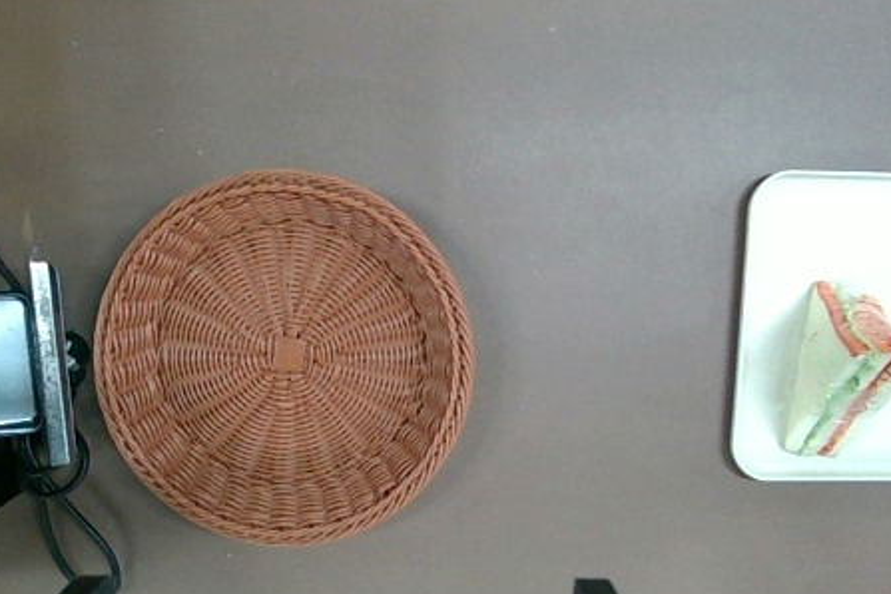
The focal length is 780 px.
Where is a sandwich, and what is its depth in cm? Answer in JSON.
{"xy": [844, 367], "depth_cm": 57.9}
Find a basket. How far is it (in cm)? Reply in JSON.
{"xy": [284, 355], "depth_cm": 63.2}
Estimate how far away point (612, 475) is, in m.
0.674
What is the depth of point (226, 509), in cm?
62.3
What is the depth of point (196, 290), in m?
0.626
